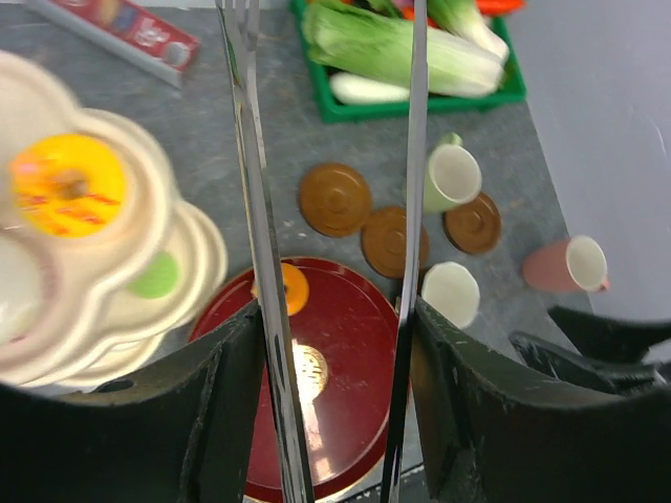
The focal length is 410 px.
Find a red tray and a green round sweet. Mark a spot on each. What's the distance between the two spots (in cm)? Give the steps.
Red tray: at (348, 320), depth ≈ 57.1 cm
Green round sweet: at (157, 282), depth ≈ 37.0 cm
Offset across the image ≈ 18.8 cm
Depth offset = 57.1 − 37.0 = 20.1 cm
Total distance = √(offset across the image² + depth offset²) = √(18.8² + 20.1²) = 27.5 cm
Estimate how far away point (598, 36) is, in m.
0.678
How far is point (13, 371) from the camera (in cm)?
23.4
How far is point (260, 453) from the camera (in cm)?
50.0
